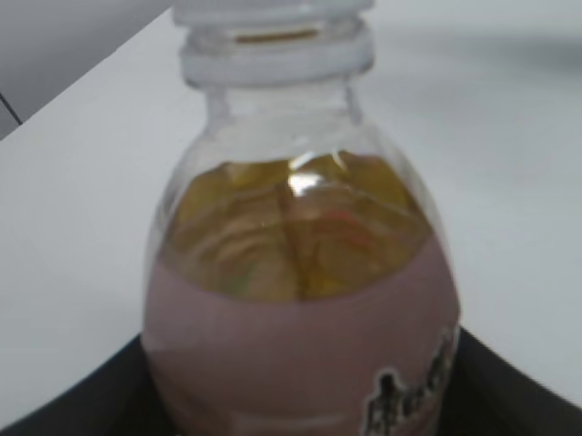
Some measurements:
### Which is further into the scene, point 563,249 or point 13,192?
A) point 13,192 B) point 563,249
A)

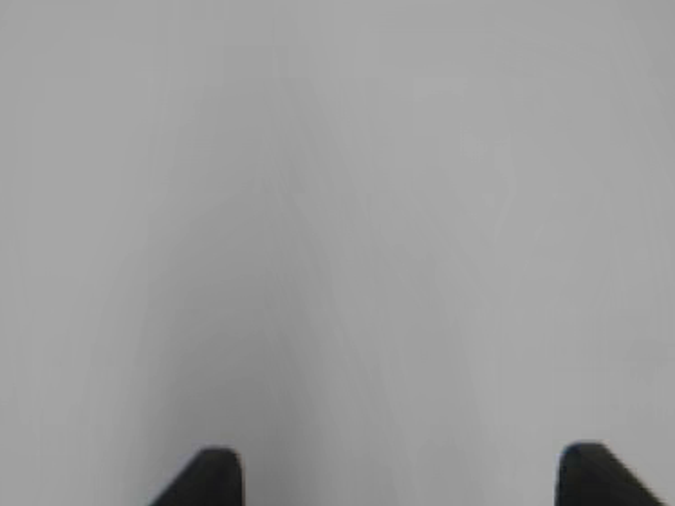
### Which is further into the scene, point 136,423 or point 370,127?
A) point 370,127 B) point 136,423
A)

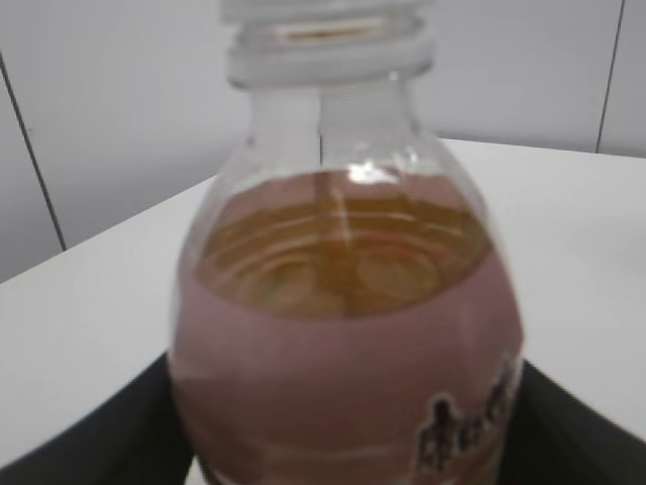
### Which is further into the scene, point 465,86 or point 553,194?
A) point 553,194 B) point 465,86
B)

